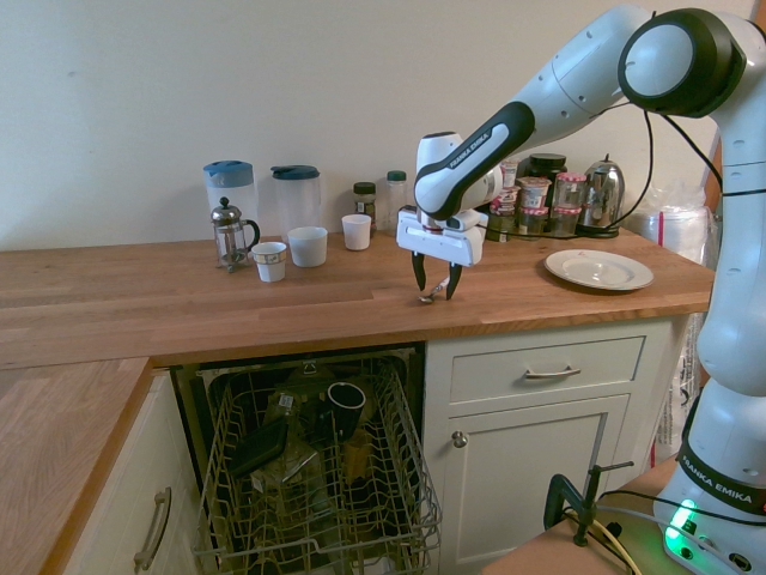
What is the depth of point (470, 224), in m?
0.937
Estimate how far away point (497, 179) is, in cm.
86.7
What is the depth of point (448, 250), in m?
0.990
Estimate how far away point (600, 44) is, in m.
0.606
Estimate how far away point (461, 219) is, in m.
0.932
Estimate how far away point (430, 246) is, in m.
1.018
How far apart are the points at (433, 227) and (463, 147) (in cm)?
24.5
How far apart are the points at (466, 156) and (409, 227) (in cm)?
30.4
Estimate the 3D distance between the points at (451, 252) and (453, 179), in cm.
22.9
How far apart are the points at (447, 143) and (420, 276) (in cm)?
31.3
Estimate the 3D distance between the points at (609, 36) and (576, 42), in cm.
4.8
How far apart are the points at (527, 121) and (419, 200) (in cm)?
22.5
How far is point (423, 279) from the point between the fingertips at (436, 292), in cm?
4.4
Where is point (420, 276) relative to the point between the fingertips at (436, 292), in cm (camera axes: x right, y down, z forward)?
-3.5, -3.8, 0.3
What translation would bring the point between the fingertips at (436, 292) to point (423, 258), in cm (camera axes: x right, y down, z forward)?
-3.1, -7.8, -1.1
